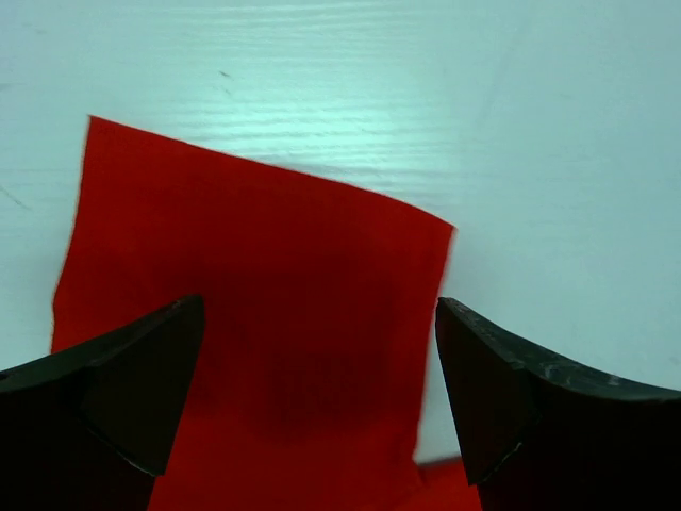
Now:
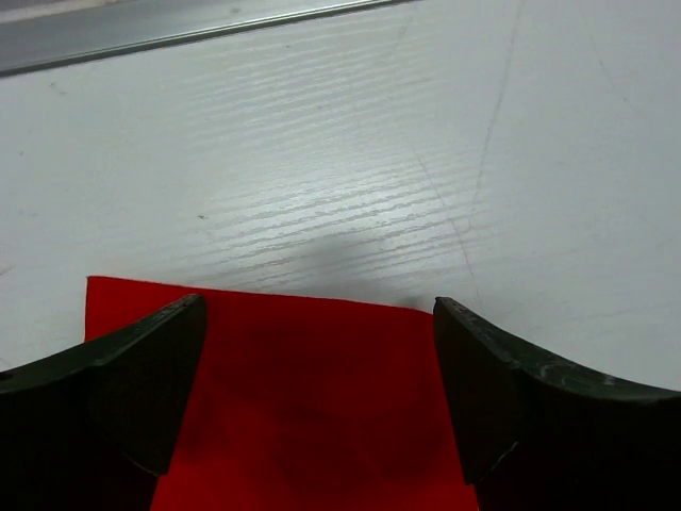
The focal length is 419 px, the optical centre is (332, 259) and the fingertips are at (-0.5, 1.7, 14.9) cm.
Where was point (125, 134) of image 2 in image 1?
out of view
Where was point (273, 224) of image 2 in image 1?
[294, 97]
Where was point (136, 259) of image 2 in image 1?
[147, 105]
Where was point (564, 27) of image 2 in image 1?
out of view
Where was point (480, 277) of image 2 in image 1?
[473, 193]
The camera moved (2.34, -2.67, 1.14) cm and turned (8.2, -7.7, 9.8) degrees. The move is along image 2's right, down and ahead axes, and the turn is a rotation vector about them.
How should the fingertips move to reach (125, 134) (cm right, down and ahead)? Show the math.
In image 1: out of view, so can't triangulate
Estimated depth ≈ 17.6 cm
Right of the camera = (x - centre x) · depth / focal length = (125 - 332) · 17.6 / 419 = -8.7 cm
Down from the camera = (y - centre y) · depth / focal length = (134 - 259) · 17.6 / 419 = -5.3 cm
From the fingertips = (right, down, depth) - fingertips = (-8.7, -5.3, 17.6) - (-0.5, 1.7, 14.9) = (-8.2, -7.0, 2.7) cm
If I closed now, would that point be between the fingertips? no
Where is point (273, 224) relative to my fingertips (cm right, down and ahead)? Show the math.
In image 1: (294, 97)
Lens distortion: small
Corrected for the turn = (294, 97) rotated by (-8.2, 7.7, -9.8) degrees = (330, 167)
Shift in x = 330 - 273 = 57 px
Pixels from centre = 330 - 332 = -2 px
Depth = (focal length · move right - pixels from centre · move ahead) / shift = (419 · 2.34 - (-2) · 1.14) / 57 = (980.46 - (-2.28)) / 57 = 982.74 / 57 = 17.2 cm
Right of the camera = (x - centre x) · depth / focal length = (273 - 332) · 17.2 / 419 = -2.4 cm
Down from the camera = (y - centre y) · depth / focal length = (224 - 259) · 17.2 / 419 = -1.4 cm
From the fingertips = (right, down, depth) - fingertips = (-2.4, -1.4, 17.2) - (-0.5, 1.7, 14.9) = (-1.9, -3.1, 2.3) cm
If I closed now, would that point be between the fingertips? no
